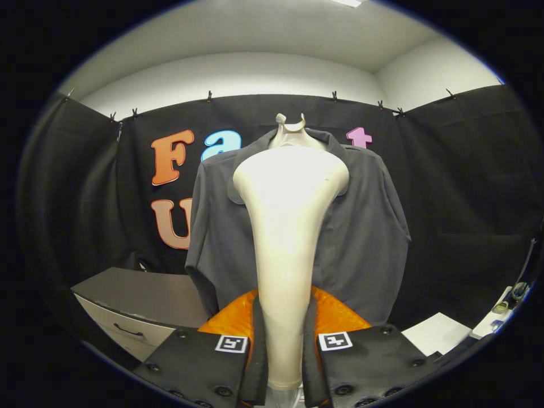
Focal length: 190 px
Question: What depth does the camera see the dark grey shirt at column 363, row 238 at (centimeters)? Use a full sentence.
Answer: From where the picture was taken, the dark grey shirt at column 363, row 238 is about 33.0 centimeters away.

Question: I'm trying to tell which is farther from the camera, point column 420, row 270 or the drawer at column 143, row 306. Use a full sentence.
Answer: For point column 420, row 270 versus the drawer at column 143, row 306, the deeper object is point column 420, row 270.

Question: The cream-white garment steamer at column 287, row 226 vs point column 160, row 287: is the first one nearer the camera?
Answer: yes

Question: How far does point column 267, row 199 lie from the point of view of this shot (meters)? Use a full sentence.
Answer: The depth of point column 267, row 199 is 0.125 meters.

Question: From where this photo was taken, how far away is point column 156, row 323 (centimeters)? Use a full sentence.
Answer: The camera is separated from point column 156, row 323 by 27.1 centimeters.

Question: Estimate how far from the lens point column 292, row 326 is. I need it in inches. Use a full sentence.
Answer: From the lens, point column 292, row 326 is about 3.6 inches away.

